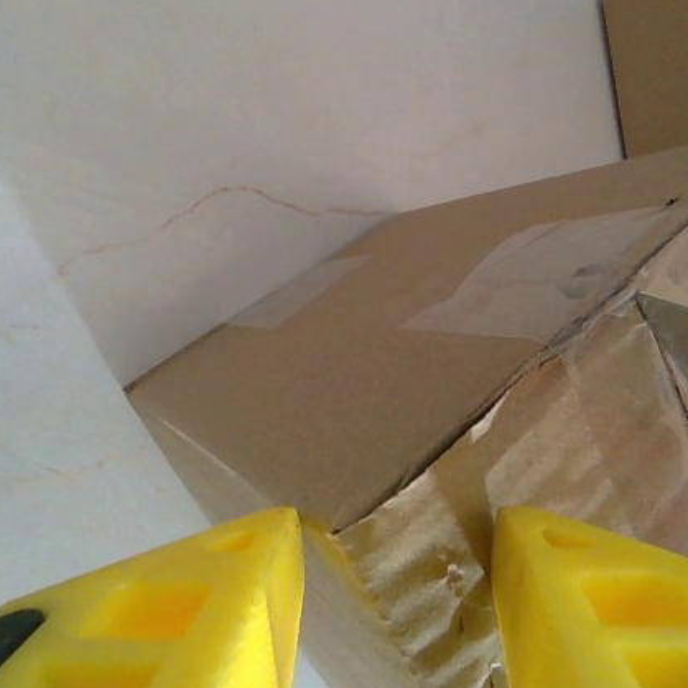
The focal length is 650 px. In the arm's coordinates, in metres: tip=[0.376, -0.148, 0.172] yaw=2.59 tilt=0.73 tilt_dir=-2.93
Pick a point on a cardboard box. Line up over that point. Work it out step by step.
Cardboard box: at (353, 384)
Where the gripper would land: (396, 541)
Offset right in the picture ≈ 0.010 m (measured in the arm's xy plane; from this camera angle, the point appears left of the landing spot)
Offset up in the picture ≈ 0.020 m
Picture right, in the arm's axes = (cos(yaw), sin(yaw)) = (cos(2.59), sin(2.59)) = (-0.852, 0.524)
Picture up, in the arm's axes = (-sin(yaw), cos(yaw)) = (-0.524, -0.852)
Move = offset right × picture right + offset up × picture up = 0.010 × (-0.852, 0.524) + 0.020 × (-0.524, -0.852) = (-0.019, -0.012) m
Target = tip + move = (0.376, -0.148) + (-0.019, -0.012) = (0.357, -0.160) m
Distance to move = √((-0.019)² + (-0.012)²) = 0.022 m
Lined up to begin with (within 0.02 m)? 0.022 ≥ 0.02, so no
